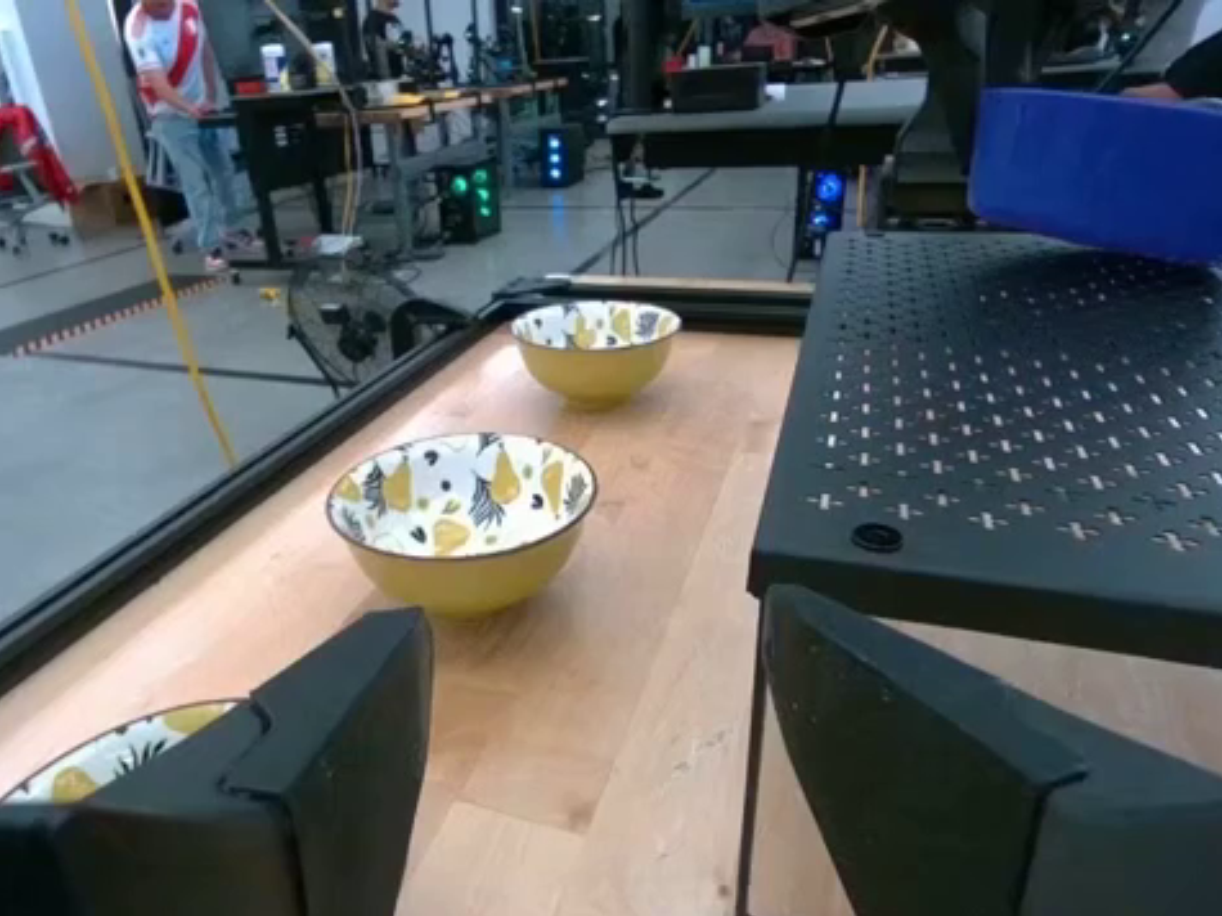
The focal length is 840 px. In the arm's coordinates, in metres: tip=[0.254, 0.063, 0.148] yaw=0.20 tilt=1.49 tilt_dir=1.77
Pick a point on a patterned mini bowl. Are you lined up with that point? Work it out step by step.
Patterned mini bowl: at (81, 762)
Going straight down, the gripper lands: below the image
Gap right in the image ~ -0.150 m
Gap up in the image ~ 0.103 m
Image right, in the arm's axes = (cos(yaw), sin(yaw)) = (cos(0.20), sin(0.20)) = (0.980, 0.199)
Image up, in the arm's axes = (-sin(yaw), cos(yaw)) = (-0.199, 0.980)
Move = gap right * image right + gap up * image up = -0.150 * (0.980, 0.199) + 0.103 * (-0.199, 0.980) = (-0.167, 0.071) m
Goal = tip + move = (0.254, 0.063) + (-0.167, 0.071) = (0.087, 0.134) m
Length of the move = sqrt((-0.167)**2 + 0.071**2) = 0.181 m
Lined up (within 0.02 m)? 0.181 >= 0.02, so no
